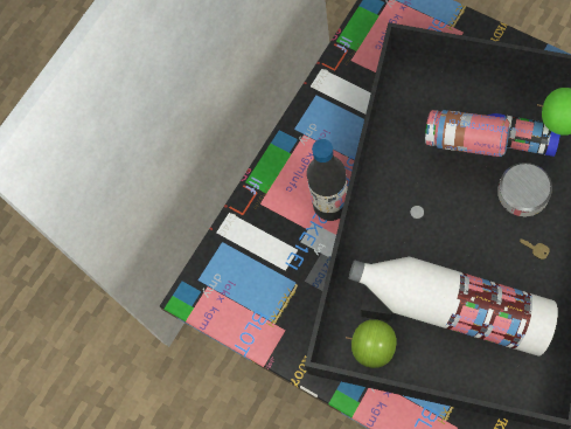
Q1. For this image, determine the depth of the bottle at [461, 303]. Use feet. A rough figure will do.
A1. 4ft

Q2. For this image, determine the depth of the can at [524, 189]. Use feet. A rough figure will do.
A2. 5ft

Q3. For this image, determine the depth of pixel [433, 371]. Use feet. A rough figure will do.
A3. 5ft

Q4. For this image, determine the depth of the jar at [467, 132]. Use feet. A rough figure will do.
A4. 5ft

Q5. For this image, determine the depth of pixel [391, 239]. Use feet. A rough figure will do.
A5. 5ft

Q6. For this image, determine the depth of pixel [508, 11]. Use feet. A rough figure will do.
A6. 8ft

Q7. Where along the depth axis is pixel [193, 208], counting from the camera, in feet? A rough figure will do.
A7. 6ft

